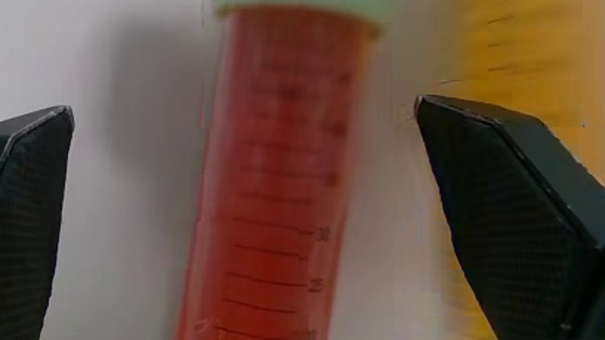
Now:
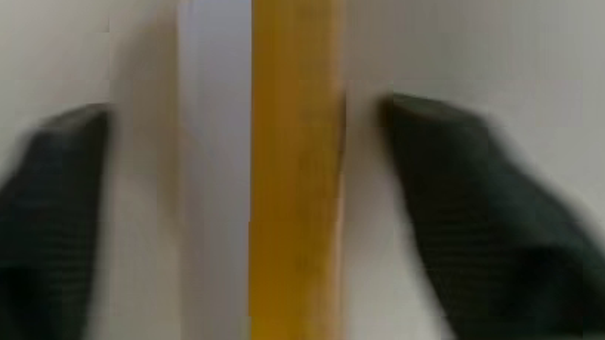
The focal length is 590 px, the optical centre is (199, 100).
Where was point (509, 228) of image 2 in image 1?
on the gripper
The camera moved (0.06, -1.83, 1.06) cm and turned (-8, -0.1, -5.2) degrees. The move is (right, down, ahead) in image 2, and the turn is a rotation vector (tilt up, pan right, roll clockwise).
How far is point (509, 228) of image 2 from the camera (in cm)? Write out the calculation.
Same point in image 1: it moves with the camera, so can't triangulate
Estimated depth: about 7.0 cm
